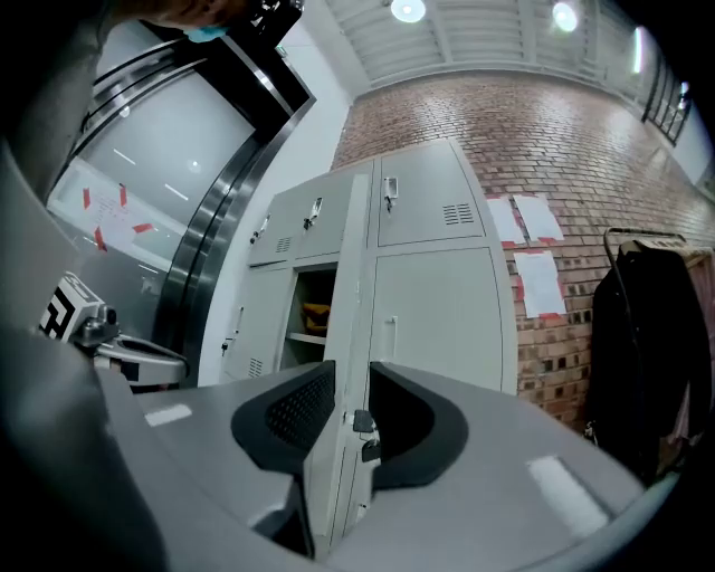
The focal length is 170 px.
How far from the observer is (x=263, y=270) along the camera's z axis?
630mm

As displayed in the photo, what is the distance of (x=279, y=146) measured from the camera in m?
0.89

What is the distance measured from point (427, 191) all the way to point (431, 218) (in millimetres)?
100

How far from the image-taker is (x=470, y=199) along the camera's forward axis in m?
0.36

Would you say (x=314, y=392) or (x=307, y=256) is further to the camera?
(x=307, y=256)

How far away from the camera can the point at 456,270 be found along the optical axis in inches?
12.72

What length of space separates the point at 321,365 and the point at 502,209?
1.06 meters

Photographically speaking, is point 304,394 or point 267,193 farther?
point 267,193

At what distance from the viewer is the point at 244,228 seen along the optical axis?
0.71m

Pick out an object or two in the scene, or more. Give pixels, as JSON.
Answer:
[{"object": "open locker door", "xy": [355, 280]}]

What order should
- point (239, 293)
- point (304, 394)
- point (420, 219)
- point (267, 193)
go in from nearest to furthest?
1. point (304, 394)
2. point (420, 219)
3. point (239, 293)
4. point (267, 193)

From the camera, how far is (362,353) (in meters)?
0.35

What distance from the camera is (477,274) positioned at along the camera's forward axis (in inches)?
11.82

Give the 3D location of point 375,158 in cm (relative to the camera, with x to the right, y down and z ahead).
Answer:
(8.0, -48.2, 58.0)

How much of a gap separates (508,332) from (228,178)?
4.538 feet

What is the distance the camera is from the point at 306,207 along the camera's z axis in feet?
2.13

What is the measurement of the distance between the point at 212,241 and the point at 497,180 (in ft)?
4.93

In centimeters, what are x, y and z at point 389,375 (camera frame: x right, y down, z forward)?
(1.9, 5.4, 8.6)
